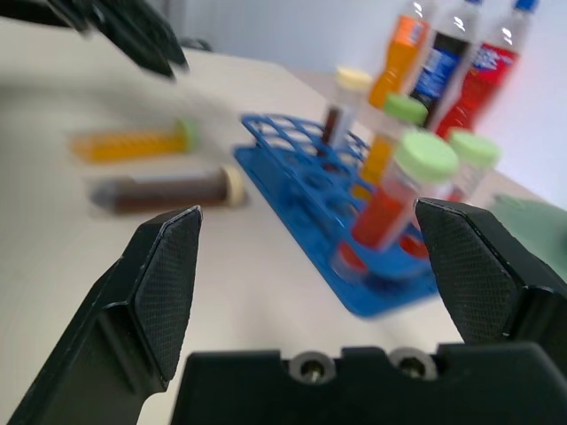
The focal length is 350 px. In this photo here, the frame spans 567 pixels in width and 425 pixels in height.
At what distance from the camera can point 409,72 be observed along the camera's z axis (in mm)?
701

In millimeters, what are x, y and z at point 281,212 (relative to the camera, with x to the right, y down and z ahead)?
(1, 2, 307)

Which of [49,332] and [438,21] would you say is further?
[438,21]

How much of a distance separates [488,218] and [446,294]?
2.2 cm

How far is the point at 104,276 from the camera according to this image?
6.6cm

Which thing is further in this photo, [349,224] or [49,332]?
[349,224]

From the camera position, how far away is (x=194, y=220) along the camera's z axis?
0.326 ft

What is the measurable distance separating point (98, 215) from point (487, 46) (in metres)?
0.60

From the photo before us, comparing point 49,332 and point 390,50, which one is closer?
point 49,332

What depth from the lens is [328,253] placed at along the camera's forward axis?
0.27 meters

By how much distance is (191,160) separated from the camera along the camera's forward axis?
35.1cm

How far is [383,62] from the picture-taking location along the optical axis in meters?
0.75

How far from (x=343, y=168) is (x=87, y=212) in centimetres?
21.6

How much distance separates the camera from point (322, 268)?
0.26m

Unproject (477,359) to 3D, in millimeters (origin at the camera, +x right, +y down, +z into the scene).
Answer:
(28, 21, 48)

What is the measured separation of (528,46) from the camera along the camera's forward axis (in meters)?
0.53

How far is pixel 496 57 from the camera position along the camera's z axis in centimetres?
53.1

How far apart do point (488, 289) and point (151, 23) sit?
300 millimetres

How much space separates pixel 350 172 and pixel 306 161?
0.134 ft

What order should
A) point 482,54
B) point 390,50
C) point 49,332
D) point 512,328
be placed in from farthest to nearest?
point 390,50 > point 482,54 > point 49,332 > point 512,328

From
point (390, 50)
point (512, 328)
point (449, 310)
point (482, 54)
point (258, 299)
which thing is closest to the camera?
point (512, 328)

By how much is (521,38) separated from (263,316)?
589mm

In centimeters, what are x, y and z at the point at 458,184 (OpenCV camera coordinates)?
(12.1, -1.8, 23.6)
